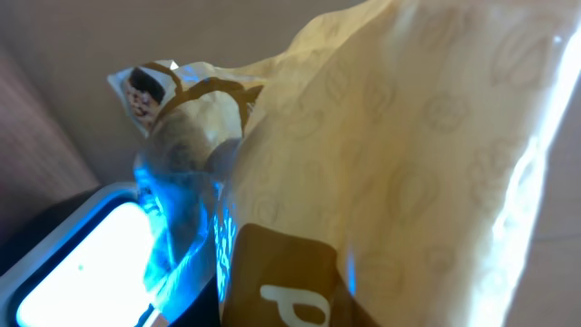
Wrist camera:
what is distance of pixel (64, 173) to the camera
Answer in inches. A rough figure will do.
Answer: about 9 in
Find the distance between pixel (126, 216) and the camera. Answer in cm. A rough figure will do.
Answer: about 18 cm
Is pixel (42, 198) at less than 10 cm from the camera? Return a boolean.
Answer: false
